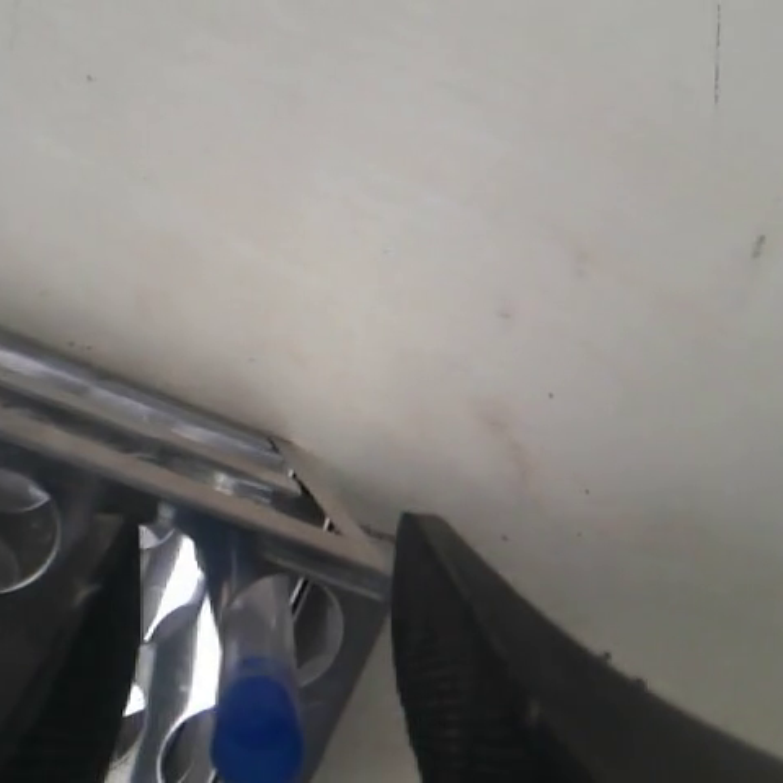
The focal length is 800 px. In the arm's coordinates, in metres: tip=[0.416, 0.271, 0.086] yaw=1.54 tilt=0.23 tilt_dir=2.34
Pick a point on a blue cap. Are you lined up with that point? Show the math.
Blue cap: pixel (256, 738)
Spot straight below the gripper: (252, 524)
Offset right in the image ≈ -0.005 m
Offset up in the image ≈ -0.014 m
Image right, in the arm's axes = (cos(yaw), sin(yaw)) = (cos(1.54), sin(1.54)) = (0.031, 1.000)
Image up, in the arm's axes = (-sin(yaw), cos(yaw)) = (-1.000, 0.031)
Move = offset right * image right + offset up * image up = -0.005 * (0.031, 1.000) + (-0.014) * (-1.000, 0.031) = (0.014, -0.005) m
Goal = tip + move = (0.416, 0.271) + (0.014, -0.005) = (0.430, 0.266) m
Distance to move = sqrt(0.014^2 + (-0.005)^2) = 0.015 m
Lined up (within 0.02 m)? 0.015 < 0.02, so yes
